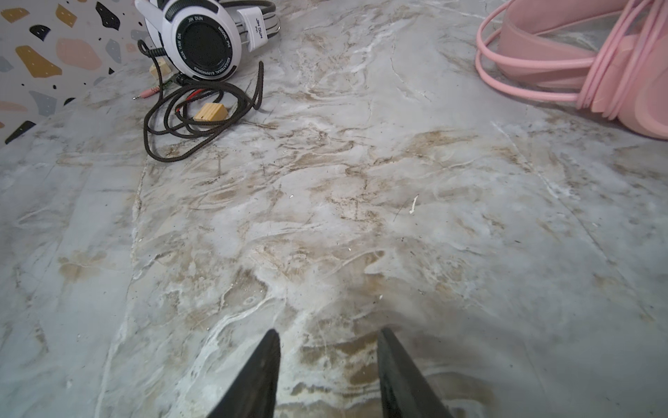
**If someone said the pink headphones at 578,61 is to the right of the small block at 211,111 in this photo, would they be right?**
Yes

**If the picture were mirrored horizontally, on which side of the pink headphones at 578,61 would the small block at 211,111 show up, right or left?**
Right

